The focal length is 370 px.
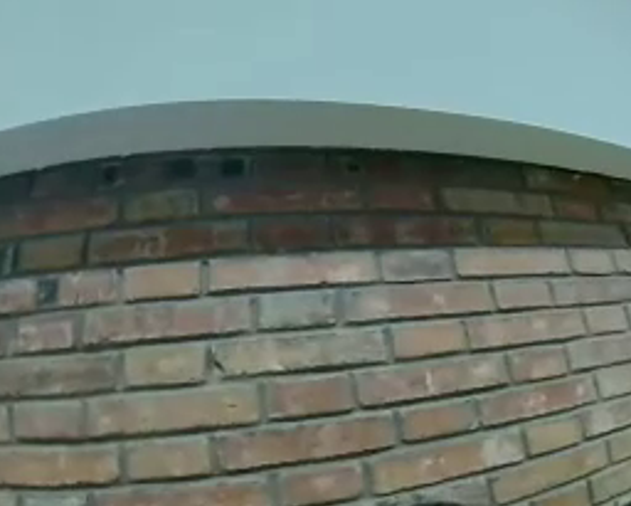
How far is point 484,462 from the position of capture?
17.06 inches

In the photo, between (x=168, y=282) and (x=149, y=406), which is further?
(x=168, y=282)

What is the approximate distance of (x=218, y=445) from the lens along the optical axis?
1.454 feet

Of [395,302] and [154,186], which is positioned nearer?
[395,302]

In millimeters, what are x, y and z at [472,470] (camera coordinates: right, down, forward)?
(209, 305, 429)

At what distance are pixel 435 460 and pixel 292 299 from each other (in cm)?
30.0

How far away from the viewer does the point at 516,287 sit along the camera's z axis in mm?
543

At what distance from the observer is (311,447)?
444 mm

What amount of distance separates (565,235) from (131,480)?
794mm

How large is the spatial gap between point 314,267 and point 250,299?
0.10m

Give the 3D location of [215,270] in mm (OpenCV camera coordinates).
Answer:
(-139, 22, 534)

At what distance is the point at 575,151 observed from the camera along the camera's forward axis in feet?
1.77

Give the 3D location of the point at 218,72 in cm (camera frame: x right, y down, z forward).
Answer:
(-12.9, -22.7, 47.8)

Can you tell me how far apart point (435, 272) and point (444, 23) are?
415 millimetres

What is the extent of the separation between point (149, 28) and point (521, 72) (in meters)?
0.56

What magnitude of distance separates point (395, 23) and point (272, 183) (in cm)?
31.1

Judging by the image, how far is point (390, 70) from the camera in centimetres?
50.2

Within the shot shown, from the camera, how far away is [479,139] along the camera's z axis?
535 mm

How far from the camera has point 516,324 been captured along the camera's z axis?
0.52 m

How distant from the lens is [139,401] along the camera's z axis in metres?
0.46

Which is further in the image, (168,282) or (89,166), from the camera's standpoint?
(89,166)
